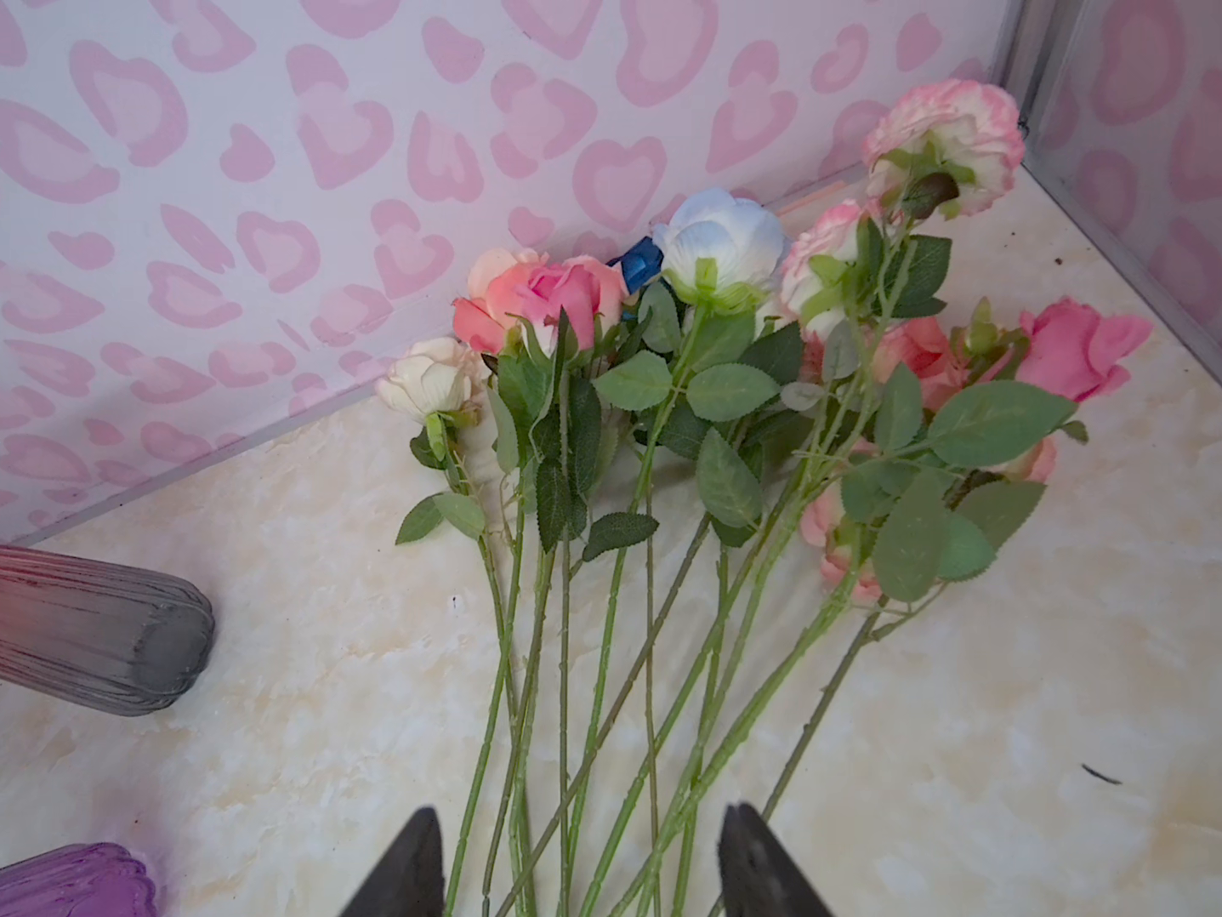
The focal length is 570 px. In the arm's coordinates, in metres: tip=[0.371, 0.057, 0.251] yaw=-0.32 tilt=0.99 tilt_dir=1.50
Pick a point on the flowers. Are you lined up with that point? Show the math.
Flowers: pixel (650, 530)
Spot straight below the gripper: (731, 831)
Gap right in the picture ~ -0.018 m
Gap up in the picture ~ 0.134 m
Picture right, in the arm's axes = (cos(yaw), sin(yaw)) = (cos(-0.32), sin(-0.32)) = (0.949, -0.315)
Picture up, in the arm's axes = (-sin(yaw), cos(yaw)) = (0.315, 0.949)
Move = gap right * picture right + gap up * picture up = -0.018 * (0.949, -0.315) + 0.134 * (0.315, 0.949) = (0.025, 0.133) m
New position = tip + move = (0.371, 0.057) + (0.025, 0.133) = (0.396, 0.190) m
Length of the move = sqrt(0.025**2 + 0.133**2) = 0.135 m
Lined up (within 0.02 m)? 0.135 >= 0.02, so no
